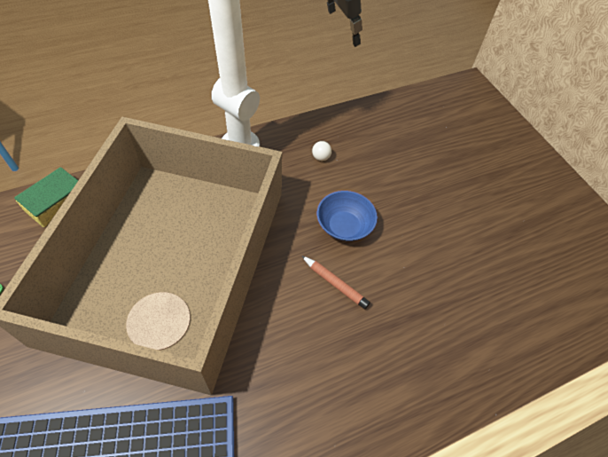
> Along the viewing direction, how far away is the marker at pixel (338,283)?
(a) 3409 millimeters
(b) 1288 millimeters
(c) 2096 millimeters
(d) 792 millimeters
d
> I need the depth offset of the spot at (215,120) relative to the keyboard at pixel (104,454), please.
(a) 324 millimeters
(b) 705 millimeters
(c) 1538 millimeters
c
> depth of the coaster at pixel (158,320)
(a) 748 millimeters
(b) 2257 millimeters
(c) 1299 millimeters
a
